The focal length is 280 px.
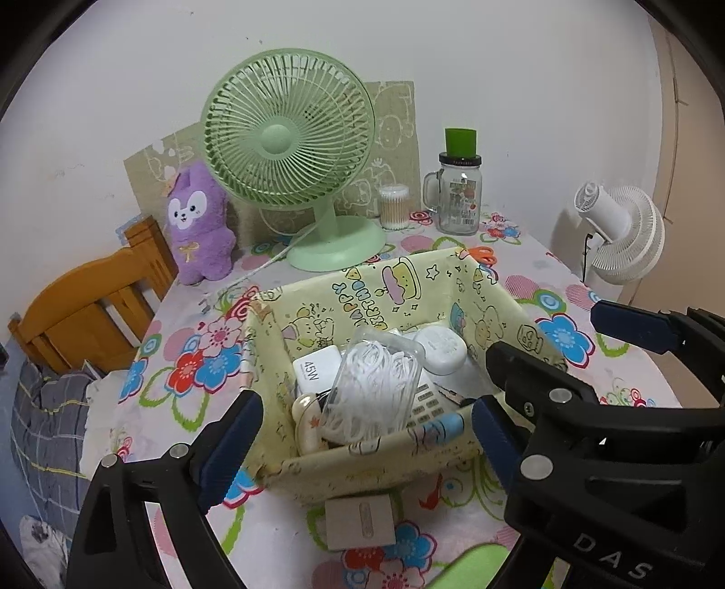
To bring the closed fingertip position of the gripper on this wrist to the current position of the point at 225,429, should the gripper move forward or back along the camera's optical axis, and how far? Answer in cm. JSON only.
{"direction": "back", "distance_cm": 4.9}

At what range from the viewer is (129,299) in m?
0.499

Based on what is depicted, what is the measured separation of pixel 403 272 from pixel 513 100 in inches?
21.93

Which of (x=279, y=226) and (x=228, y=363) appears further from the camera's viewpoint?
(x=279, y=226)

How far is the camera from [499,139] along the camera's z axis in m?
0.477

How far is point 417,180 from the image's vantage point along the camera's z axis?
522 millimetres

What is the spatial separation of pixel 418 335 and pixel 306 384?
11.4 cm

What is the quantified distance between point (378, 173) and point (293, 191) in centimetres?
26.0

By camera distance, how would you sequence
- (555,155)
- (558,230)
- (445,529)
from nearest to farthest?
(445,529) < (555,155) < (558,230)

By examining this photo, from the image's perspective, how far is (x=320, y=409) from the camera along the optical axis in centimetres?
20.3

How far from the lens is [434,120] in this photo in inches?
17.34

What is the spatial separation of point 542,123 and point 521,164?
0.441ft

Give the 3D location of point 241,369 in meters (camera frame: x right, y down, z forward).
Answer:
(-0.079, 0.034, 0.163)

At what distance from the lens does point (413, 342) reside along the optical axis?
0.697 ft

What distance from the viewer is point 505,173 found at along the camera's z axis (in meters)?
0.534

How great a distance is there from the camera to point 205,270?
0.432 meters

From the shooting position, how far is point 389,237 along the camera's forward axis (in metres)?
0.473

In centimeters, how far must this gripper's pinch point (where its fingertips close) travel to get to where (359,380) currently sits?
6.4

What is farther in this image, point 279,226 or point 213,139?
point 279,226

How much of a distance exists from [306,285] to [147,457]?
0.265 meters

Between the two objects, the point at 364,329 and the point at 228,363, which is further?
the point at 228,363

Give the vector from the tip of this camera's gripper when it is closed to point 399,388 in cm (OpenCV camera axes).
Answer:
(2.4, 1.5, 5.8)

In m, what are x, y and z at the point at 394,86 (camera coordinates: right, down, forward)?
(0.055, -0.428, 0.385)

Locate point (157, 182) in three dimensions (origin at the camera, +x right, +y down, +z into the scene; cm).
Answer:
(-41.8, -27.0, 39.4)

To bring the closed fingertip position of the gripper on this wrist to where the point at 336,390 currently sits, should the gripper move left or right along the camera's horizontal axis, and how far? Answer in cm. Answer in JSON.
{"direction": "left", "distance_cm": 2.1}

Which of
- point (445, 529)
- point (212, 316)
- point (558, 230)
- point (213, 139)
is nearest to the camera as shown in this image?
point (445, 529)

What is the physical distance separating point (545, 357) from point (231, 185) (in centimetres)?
38.2
